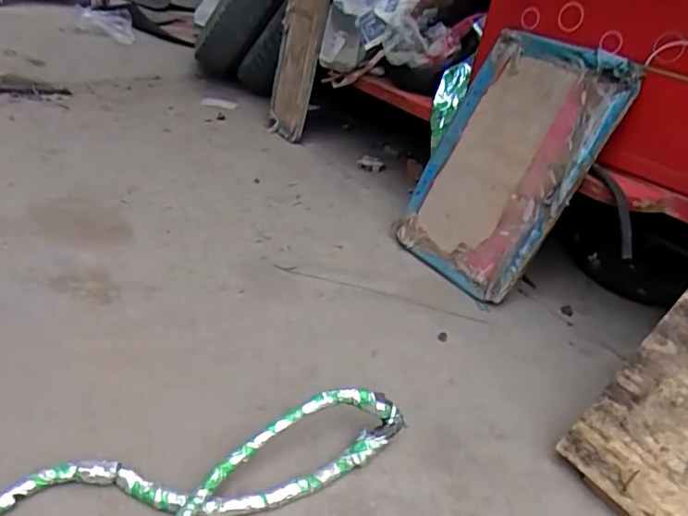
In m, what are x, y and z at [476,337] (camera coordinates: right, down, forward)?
(0.216, 0.129, 0.911)

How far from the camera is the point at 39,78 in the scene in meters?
1.743

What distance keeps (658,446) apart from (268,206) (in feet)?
2.774

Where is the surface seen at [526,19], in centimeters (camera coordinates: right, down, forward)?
(31.1, -40.6, 95.2)

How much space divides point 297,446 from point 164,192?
2.332 feet

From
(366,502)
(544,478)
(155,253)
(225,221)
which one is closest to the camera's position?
(366,502)

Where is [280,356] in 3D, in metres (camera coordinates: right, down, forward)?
(-0.089, 0.139, 0.789)

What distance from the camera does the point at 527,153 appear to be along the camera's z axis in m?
0.979

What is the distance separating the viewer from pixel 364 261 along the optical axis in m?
1.041

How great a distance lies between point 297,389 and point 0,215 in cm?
65.2

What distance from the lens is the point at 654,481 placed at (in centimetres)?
64.2

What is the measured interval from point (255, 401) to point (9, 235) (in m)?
0.556

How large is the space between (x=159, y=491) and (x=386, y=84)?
38.44 inches

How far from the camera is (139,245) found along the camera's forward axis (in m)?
0.974

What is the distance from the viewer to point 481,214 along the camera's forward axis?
3.327 feet

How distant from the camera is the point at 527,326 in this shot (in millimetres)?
959

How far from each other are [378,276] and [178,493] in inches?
20.91

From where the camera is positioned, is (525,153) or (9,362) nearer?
(9,362)

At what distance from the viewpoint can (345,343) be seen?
33.14 inches

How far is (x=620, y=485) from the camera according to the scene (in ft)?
2.158

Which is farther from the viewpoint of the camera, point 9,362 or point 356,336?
point 356,336

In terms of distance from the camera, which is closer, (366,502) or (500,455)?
(366,502)

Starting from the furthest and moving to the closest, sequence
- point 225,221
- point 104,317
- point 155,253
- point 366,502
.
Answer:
point 225,221, point 155,253, point 104,317, point 366,502
